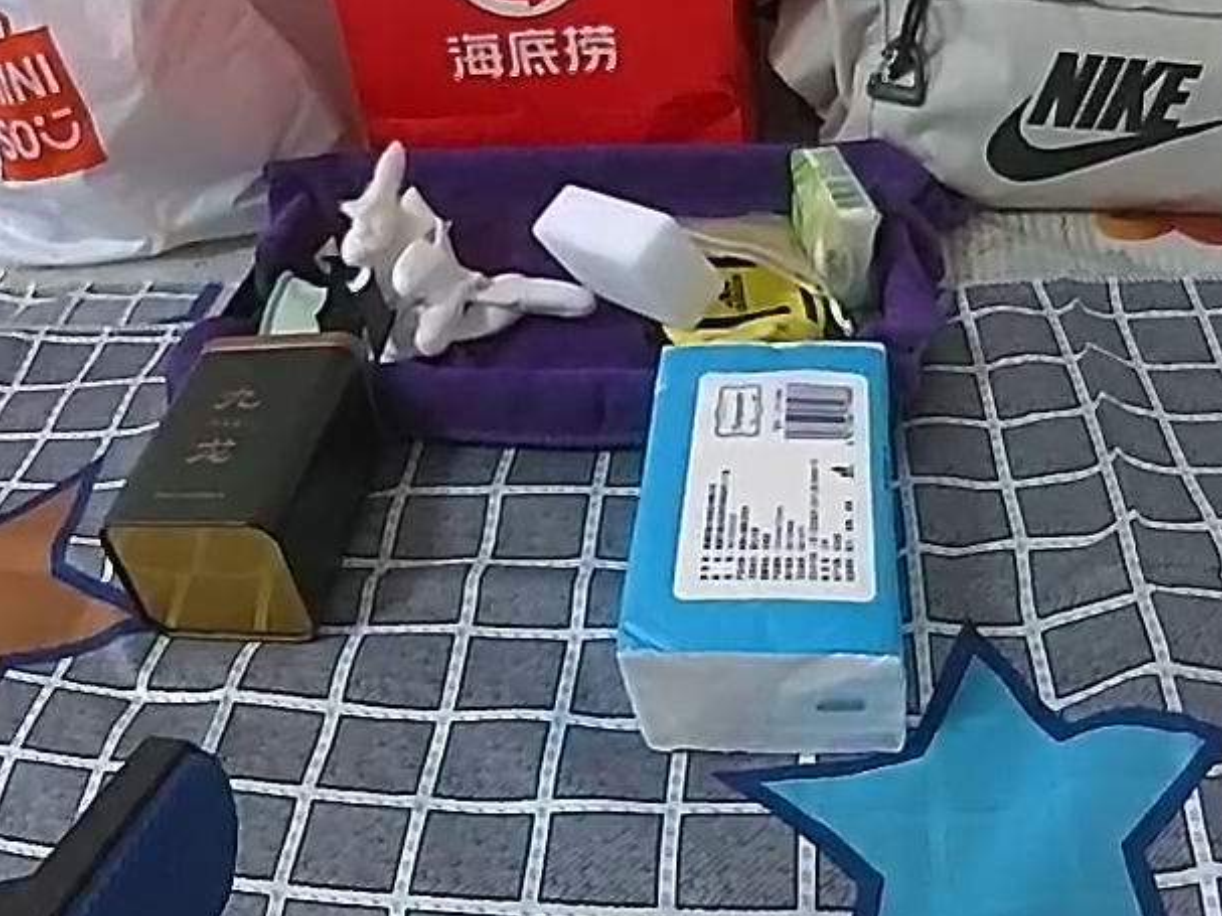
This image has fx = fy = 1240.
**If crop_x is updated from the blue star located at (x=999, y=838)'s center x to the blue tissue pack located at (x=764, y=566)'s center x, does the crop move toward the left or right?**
left

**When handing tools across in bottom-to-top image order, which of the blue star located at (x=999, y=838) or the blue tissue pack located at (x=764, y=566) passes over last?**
the blue tissue pack

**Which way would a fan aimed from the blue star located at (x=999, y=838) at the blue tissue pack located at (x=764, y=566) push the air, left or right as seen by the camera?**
left

